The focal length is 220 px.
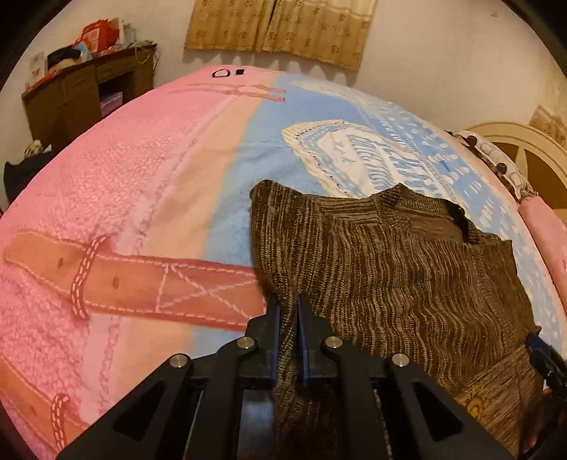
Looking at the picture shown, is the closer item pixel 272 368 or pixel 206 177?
pixel 272 368

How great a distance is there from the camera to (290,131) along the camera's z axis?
0.281 m

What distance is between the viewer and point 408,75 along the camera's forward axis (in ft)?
4.347

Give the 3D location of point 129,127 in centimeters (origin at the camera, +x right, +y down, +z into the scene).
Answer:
(-23.0, -17.2, 22.5)

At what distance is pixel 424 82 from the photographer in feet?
4.392

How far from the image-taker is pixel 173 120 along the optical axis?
0.814ft

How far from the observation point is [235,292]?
0.126m

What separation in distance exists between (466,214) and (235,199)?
1.171ft

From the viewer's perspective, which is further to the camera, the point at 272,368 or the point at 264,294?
the point at 264,294

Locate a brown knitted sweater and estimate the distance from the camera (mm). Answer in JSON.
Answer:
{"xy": [390, 269], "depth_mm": 147}

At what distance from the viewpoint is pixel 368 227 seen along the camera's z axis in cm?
17.2

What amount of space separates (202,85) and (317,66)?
156.8 cm

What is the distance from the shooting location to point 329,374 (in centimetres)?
6.3

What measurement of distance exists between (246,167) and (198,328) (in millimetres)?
153

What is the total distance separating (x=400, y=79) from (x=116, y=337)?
235.0 cm

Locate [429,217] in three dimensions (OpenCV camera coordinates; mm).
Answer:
(168, -30, 214)

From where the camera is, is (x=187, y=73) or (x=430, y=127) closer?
(x=430, y=127)

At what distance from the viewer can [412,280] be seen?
146 mm

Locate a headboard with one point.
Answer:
(525, 149)
